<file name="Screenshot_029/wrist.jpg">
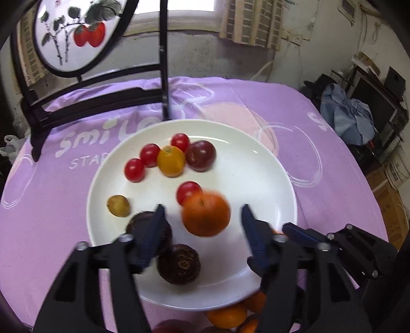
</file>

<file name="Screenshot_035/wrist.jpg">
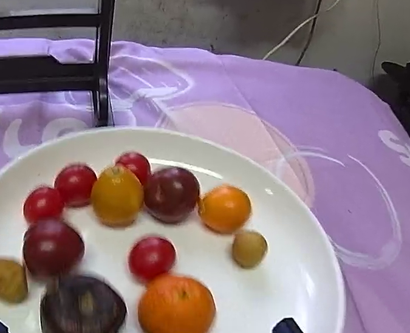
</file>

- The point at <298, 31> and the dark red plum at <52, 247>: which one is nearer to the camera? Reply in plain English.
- From the camera's viewpoint, the closer of the point at <298, 31> and the dark red plum at <52, 247> is the dark red plum at <52, 247>.
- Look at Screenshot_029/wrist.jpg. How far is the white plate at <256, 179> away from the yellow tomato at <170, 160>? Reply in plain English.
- The vector from the white plate at <256, 179> to the yellow tomato at <170, 160> has a length of 12 cm.
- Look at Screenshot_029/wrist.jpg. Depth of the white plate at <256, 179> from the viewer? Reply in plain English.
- The estimated depth of the white plate at <256, 179> from the camera is 21 cm.
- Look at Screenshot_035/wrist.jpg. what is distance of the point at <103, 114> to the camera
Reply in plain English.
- Measured from the camera, the point at <103, 114> is 33 cm away.
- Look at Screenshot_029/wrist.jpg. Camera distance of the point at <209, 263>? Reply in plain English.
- The point at <209, 263> sits 15 cm from the camera.
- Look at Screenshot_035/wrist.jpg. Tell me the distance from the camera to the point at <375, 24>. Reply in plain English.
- From where the picture was taken, the point at <375, 24> is about 110 cm away.
